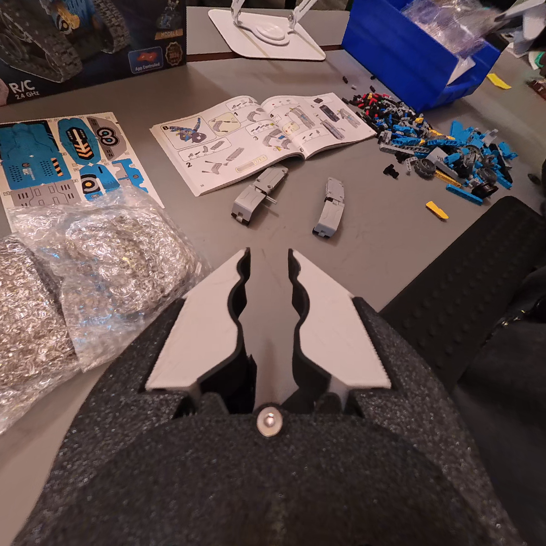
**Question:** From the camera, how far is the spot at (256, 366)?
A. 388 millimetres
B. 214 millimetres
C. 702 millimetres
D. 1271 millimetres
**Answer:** B

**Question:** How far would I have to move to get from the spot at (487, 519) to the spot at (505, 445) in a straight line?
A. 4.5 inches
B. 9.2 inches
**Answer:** B

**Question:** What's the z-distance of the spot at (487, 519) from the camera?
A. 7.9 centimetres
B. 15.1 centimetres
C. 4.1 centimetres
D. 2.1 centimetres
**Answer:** C

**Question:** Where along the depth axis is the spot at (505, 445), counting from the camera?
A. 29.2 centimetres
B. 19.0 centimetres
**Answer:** B

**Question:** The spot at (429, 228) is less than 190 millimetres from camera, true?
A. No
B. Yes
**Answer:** A

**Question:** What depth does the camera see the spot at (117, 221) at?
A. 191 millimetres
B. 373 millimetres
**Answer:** A

